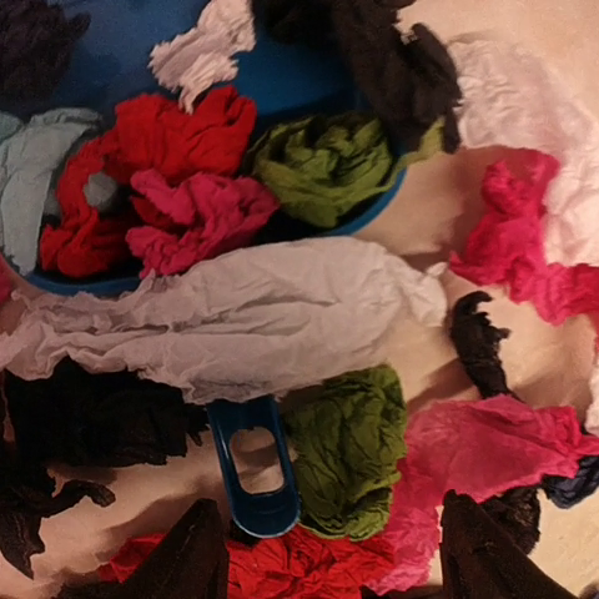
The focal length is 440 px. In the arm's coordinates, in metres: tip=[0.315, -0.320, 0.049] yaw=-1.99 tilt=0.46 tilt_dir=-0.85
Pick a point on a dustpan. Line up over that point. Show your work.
Dustpan: pixel (129, 39)
Spot straight below the gripper: (323, 495)
Gap right in the picture ~ -0.055 m
Gap up in the picture ~ 0.132 m
Picture right, in the arm's axes = (cos(yaw), sin(yaw)) = (cos(-1.99), sin(-1.99)) = (-0.407, -0.913)
Picture up, in the arm's axes = (-sin(yaw), cos(yaw)) = (0.913, -0.407)
Move = gap right * picture right + gap up * picture up = -0.055 * (-0.407, -0.913) + 0.132 * (0.913, -0.407) = (0.143, -0.004) m
Target = tip + move = (0.315, -0.320) + (0.143, -0.004) = (0.458, -0.324) m
Length of the move = sqrt(0.143**2 + (-0.004)**2) = 0.143 m
Already lined up (within 0.02 m)? 0.143 >= 0.02, so no
